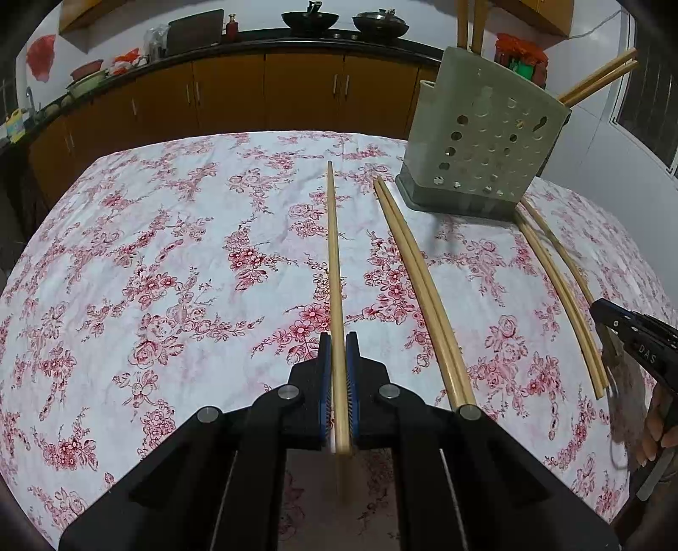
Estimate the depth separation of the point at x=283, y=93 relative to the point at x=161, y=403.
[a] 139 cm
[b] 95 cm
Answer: b
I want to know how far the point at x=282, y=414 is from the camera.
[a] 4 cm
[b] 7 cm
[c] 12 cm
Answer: b
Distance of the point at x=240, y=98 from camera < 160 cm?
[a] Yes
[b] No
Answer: a
